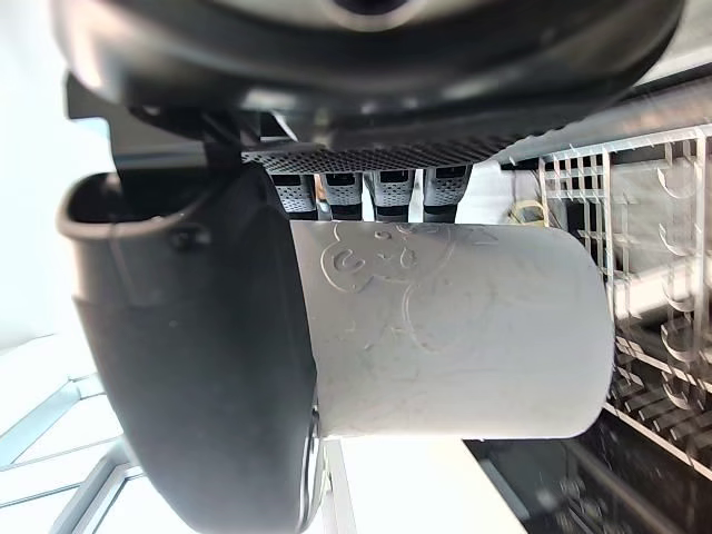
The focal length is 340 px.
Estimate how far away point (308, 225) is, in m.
0.099
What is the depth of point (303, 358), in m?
0.068
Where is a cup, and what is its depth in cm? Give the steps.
Pixel: (445, 335)
Edge pixels: (452, 436), (454, 225)
Apparent size = sqrt((454 - 452)**2 + (436 - 225)**2) = 211 px
Actual size ~ 5.9 cm
Depth = focal length * actual size / apparent size = 340 * 5.9 / 211 = 9.5 cm
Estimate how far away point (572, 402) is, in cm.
8.8
